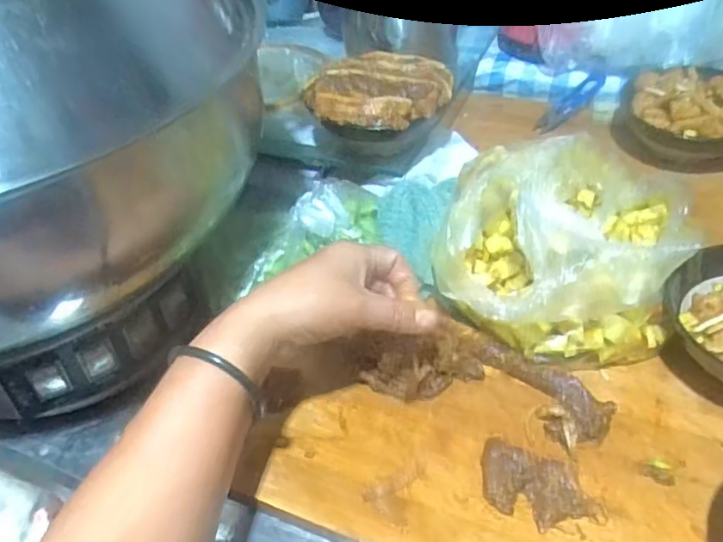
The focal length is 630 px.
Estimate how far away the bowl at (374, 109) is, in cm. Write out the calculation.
Endpoints: (294, 100), (453, 99)
True size ≈ 14.5 cm
Size in pixels = √((453 − 294)² + (100 − 99)²) = 159 px
Distance from the camera = focal length × true size ÷ size in pixels = 630 × 14.5 ÷ 159 = 57.5 cm
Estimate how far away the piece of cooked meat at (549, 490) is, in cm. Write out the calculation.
Endpoints: (481, 468), (604, 515)
True size ≈ 7.6 cm
Size in pixels = √((604 − 481)² + (515 − 468)²) = 132 px
Distance from the camera = focal length × true size ÷ size in pixels = 630 × 7.6 ÷ 132 = 36.3 cm
